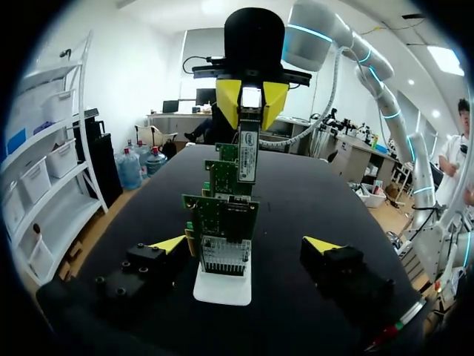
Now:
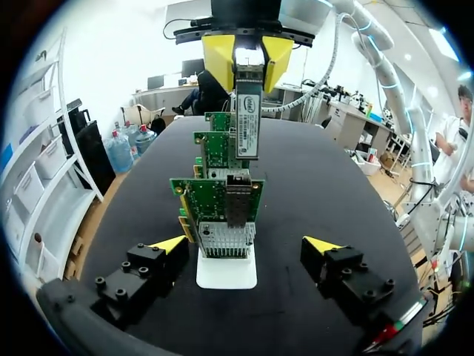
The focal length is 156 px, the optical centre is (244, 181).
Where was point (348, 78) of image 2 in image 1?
[355, 110]
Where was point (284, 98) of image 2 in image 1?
[292, 132]
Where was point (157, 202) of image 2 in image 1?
[164, 219]
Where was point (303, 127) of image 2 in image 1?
[308, 161]
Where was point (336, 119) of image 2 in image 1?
[342, 152]
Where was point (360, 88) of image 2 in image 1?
[366, 120]
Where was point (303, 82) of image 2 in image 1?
[311, 116]
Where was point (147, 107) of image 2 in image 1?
[160, 129]
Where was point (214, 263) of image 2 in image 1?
[212, 278]
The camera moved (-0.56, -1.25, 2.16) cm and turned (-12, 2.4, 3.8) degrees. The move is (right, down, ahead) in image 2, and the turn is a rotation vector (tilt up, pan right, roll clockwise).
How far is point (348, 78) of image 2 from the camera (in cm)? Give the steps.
In image 1: (355, 110)
Lens distortion: too large to triangulate
Depth ≈ 205.6 cm
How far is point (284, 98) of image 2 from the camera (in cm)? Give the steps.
In image 1: (292, 132)
Lens distortion: too large to triangulate
Depth ≈ 239.4 cm
